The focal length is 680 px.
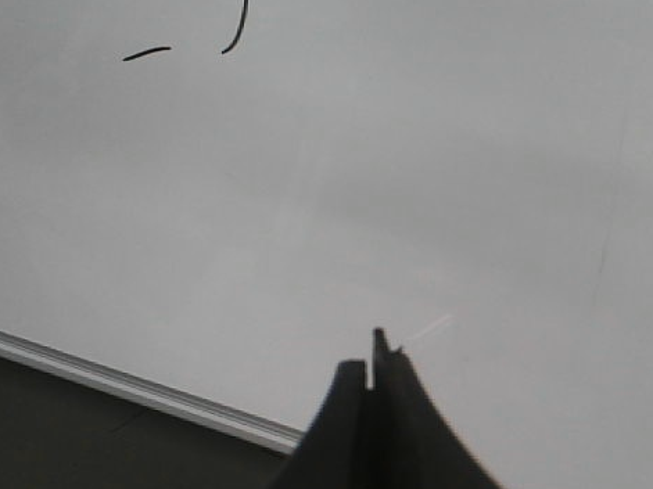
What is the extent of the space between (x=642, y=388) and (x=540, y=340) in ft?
0.170

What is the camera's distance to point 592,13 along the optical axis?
0.898 feet

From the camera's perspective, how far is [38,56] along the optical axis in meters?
0.375

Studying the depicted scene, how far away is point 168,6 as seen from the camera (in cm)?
33.8

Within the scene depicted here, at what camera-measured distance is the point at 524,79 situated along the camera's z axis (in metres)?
0.292

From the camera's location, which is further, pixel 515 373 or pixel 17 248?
pixel 17 248

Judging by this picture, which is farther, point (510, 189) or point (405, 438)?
point (510, 189)

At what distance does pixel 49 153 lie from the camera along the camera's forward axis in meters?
0.395

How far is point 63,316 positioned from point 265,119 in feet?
0.636

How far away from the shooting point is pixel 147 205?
0.385 meters

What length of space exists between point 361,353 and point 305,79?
148 millimetres

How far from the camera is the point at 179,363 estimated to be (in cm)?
41.8

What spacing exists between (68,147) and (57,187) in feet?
0.088

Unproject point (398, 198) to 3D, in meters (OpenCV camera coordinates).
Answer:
(0.035, -0.022, 0.332)

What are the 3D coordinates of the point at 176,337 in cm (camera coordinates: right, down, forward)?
(-8.8, 5.5, 41.1)

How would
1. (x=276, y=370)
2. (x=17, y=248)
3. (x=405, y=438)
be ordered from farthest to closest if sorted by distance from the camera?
(x=17, y=248) → (x=276, y=370) → (x=405, y=438)

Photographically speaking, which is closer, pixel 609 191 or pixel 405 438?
pixel 405 438

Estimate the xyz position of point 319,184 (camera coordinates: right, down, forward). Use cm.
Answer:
(-0.3, -3.0, 34.4)

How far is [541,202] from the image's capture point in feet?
1.011

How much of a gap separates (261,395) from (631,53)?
26.7 cm

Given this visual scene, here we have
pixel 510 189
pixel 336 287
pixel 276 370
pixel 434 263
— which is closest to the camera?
pixel 510 189

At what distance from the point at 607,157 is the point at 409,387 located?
0.229 meters

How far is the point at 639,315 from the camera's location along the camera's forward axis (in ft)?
1.020
